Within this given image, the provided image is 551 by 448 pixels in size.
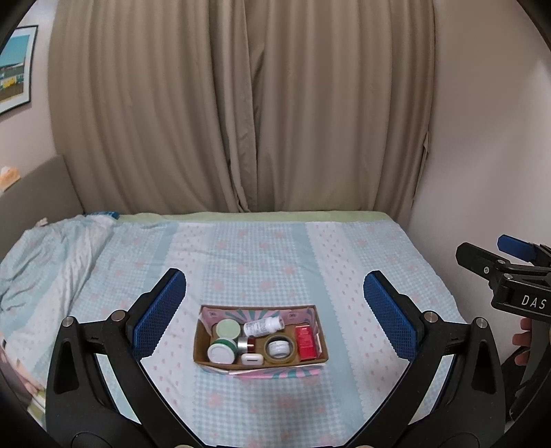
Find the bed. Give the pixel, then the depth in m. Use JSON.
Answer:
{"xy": [344, 261], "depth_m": 0.756}

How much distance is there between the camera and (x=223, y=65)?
675 mm

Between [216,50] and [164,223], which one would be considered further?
[164,223]

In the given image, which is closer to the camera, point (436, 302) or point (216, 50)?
point (436, 302)

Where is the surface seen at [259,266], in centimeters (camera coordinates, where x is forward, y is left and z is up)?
(73.9, 6.1, -19.2)

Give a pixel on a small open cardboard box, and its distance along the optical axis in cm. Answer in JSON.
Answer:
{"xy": [200, 348], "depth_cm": 41.3}

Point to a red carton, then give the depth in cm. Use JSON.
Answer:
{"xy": [306, 343], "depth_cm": 46.8}

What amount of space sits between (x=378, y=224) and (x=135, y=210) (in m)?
1.309

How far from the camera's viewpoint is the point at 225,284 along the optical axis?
2.164ft

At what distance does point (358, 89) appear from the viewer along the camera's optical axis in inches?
29.43

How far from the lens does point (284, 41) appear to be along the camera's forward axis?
26.08 inches

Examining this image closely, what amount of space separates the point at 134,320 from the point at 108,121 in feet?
3.738

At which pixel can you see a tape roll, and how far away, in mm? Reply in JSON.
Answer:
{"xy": [280, 349], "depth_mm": 453}

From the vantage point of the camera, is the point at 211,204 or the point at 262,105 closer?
the point at 262,105

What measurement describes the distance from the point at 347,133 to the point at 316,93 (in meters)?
0.222

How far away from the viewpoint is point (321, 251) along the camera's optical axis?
2.625 feet

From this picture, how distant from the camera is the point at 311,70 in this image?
27.88 inches

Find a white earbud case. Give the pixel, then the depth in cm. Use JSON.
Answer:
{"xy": [252, 358], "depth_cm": 43.0}

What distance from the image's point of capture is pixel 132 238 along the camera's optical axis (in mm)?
795

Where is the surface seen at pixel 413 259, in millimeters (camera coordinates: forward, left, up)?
(752, -583, -201)

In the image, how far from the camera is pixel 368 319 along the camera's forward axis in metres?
0.547

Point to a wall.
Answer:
(488, 155)

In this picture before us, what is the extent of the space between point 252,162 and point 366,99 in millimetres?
612
